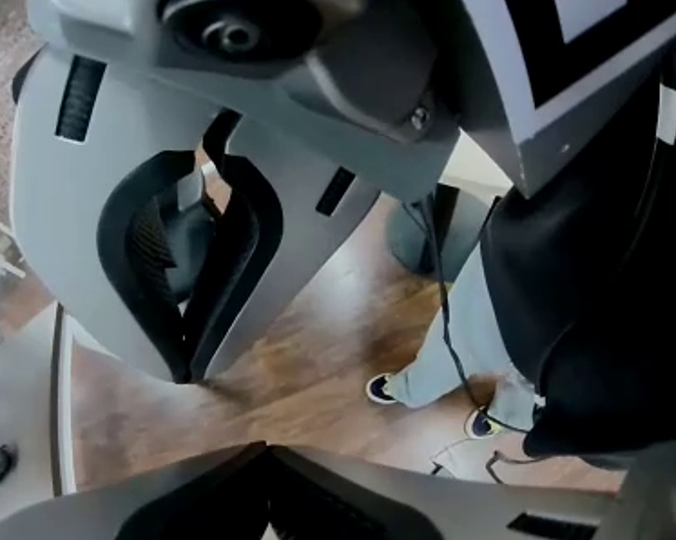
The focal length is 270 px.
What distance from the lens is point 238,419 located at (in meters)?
0.98

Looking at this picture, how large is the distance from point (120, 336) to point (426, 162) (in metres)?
0.14

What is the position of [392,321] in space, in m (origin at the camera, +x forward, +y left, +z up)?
(1.138, -0.228, -0.209)

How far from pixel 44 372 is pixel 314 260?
758mm

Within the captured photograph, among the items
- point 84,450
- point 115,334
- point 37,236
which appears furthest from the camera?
point 84,450

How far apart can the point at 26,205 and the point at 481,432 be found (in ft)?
3.87

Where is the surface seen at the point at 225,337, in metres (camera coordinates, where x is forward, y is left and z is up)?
(0.105, 0.046, -0.028)

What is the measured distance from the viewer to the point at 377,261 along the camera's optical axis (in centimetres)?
129.5

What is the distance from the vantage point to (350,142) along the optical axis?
8.8 cm

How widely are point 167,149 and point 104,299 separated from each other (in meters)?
0.06

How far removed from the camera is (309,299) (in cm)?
123.7

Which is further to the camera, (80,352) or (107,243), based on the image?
(80,352)

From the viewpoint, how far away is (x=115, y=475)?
2.709 ft

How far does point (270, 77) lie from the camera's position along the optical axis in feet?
0.26

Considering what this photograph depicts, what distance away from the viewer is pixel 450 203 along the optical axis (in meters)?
0.94

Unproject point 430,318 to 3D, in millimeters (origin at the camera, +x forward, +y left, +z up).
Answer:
(1126, -382, -190)

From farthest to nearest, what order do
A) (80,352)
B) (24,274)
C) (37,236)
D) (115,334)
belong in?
(24,274)
(80,352)
(115,334)
(37,236)

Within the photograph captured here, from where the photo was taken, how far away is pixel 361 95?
86mm

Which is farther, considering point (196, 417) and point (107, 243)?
point (196, 417)

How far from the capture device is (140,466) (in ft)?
2.82

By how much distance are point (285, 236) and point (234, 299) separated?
0.106 ft

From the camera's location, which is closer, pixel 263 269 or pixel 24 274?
pixel 263 269
